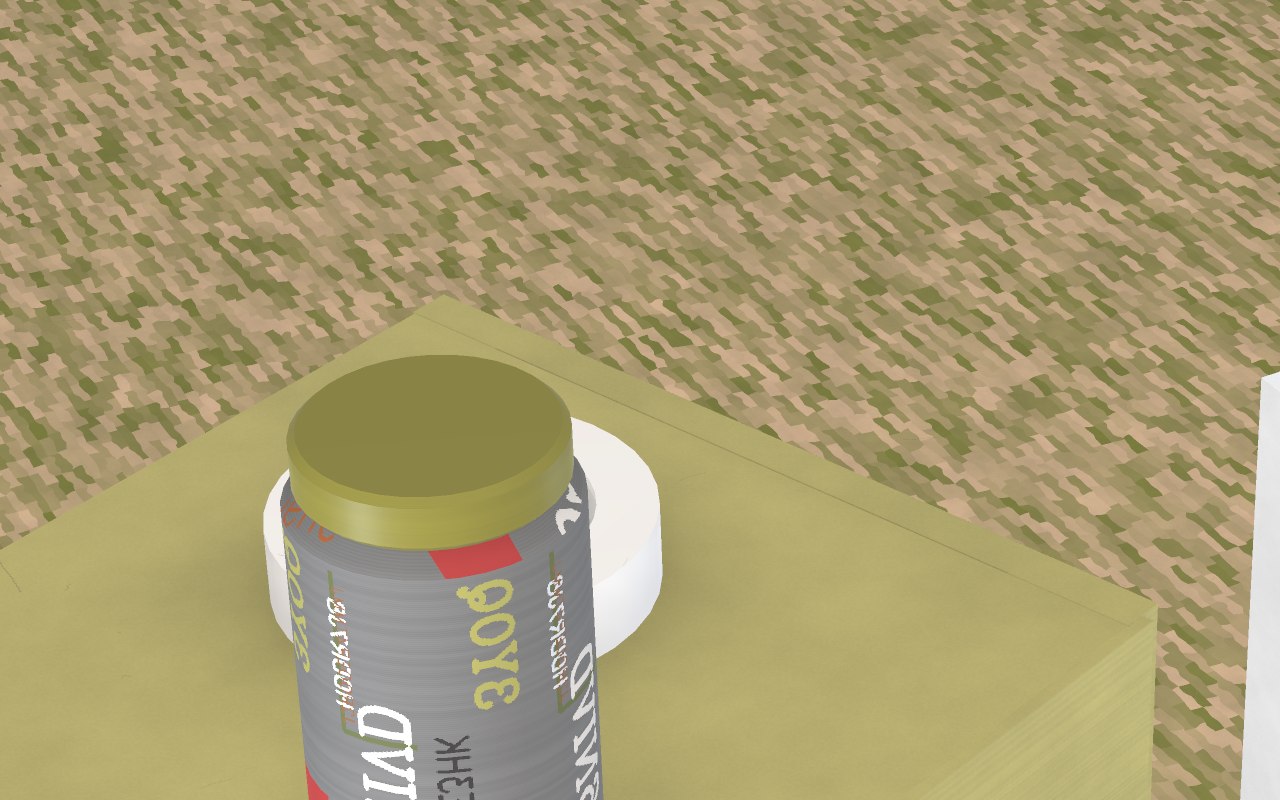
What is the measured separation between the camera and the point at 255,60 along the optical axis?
4.663 m

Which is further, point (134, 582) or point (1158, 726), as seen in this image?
point (1158, 726)

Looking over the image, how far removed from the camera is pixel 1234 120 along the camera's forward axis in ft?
14.617

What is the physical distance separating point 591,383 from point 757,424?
270.7cm

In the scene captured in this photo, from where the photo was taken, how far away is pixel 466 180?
14.443 feet

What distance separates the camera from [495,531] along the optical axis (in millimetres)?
963

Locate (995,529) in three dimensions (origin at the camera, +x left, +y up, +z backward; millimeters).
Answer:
(-327, -119, -3792)

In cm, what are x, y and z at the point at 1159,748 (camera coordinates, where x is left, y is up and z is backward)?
(-44.1, -29.6, -349.8)

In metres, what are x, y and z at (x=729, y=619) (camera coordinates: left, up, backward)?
(-0.025, -0.061, -1.150)

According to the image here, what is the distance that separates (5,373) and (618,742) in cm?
305.9

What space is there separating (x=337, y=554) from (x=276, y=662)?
17.7 centimetres

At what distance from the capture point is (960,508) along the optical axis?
3.824 m

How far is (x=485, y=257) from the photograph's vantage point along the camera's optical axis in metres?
4.259

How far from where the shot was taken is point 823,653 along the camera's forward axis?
3.720ft

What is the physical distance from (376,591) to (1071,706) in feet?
0.791

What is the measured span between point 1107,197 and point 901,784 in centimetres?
328.0

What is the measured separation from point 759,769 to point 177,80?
3.609m

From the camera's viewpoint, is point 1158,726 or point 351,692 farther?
point 1158,726

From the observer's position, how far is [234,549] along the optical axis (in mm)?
1189

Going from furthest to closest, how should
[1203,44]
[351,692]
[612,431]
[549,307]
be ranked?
[1203,44]
[549,307]
[612,431]
[351,692]

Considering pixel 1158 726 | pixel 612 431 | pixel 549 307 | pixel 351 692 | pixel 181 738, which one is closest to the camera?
pixel 351 692

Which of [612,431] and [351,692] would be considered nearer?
[351,692]

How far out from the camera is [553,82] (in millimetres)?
4590
